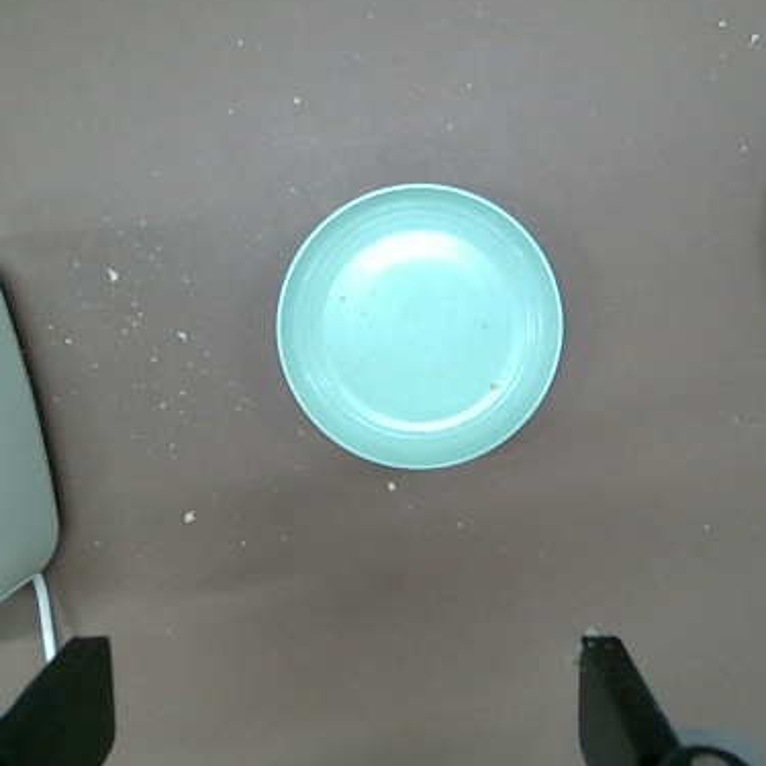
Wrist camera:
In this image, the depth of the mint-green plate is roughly 56.9cm.
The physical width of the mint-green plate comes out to 19.9cm.
